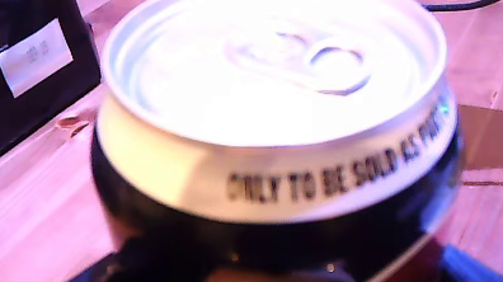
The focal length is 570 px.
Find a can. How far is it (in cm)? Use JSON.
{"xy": [278, 153], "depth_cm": 7.8}
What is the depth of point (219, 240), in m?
0.08
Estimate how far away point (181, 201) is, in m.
0.08
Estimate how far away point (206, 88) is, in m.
0.09
